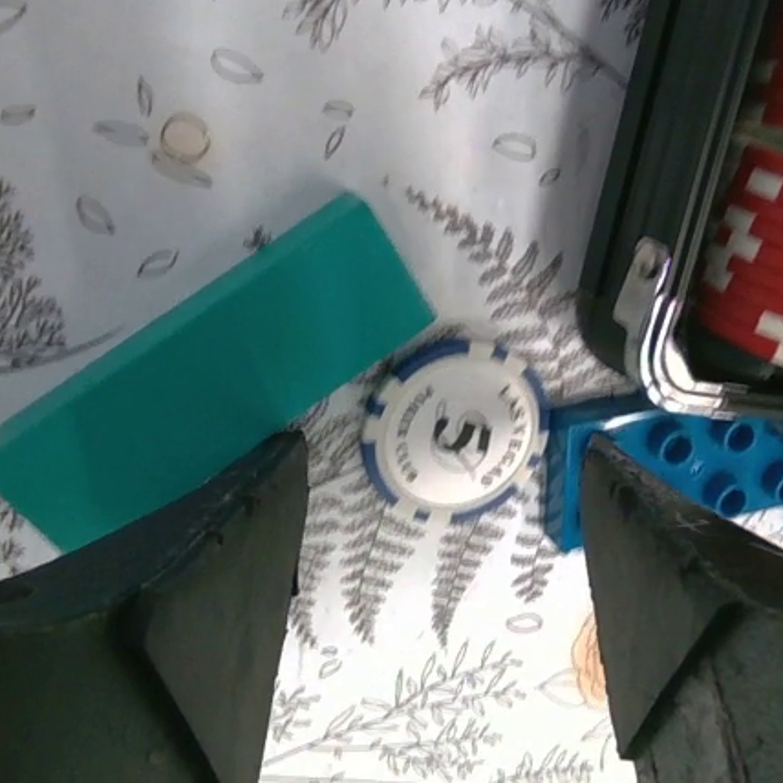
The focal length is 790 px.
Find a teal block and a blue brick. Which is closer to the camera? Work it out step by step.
Teal block: pixel (200, 372), depth: about 13.1 cm
Blue brick: pixel (712, 463), depth: about 17.5 cm
Depths: 13.1 < 17.5
Closer to the camera: teal block
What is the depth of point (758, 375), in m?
0.13
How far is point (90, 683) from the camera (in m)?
0.06
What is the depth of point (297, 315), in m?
0.13
